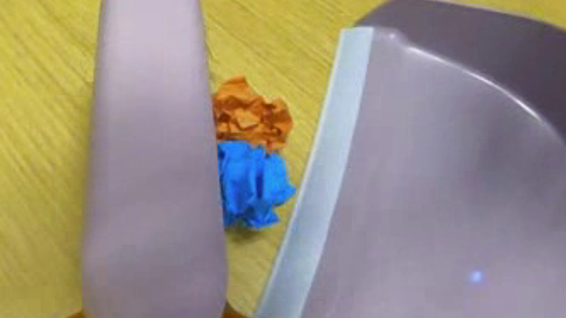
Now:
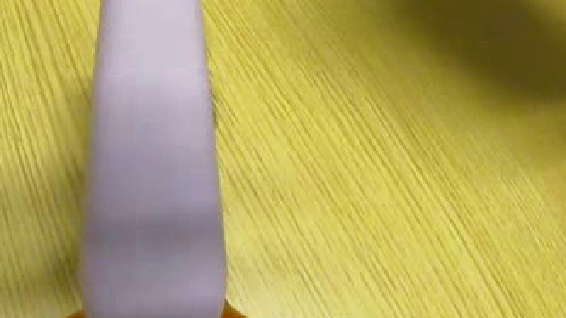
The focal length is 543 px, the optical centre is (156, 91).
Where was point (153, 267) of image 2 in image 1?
moved
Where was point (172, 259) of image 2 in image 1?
moved
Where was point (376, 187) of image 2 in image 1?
out of view
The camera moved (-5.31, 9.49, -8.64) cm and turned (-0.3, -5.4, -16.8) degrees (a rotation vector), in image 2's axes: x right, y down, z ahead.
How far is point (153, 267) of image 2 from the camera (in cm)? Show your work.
Match in image 1: it moved, so can't triangulate
Depth by eye ≈ 11.6 cm
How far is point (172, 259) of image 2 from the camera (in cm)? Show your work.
Match in image 1: it moved, so can't triangulate
Depth by eye ≈ 11.7 cm
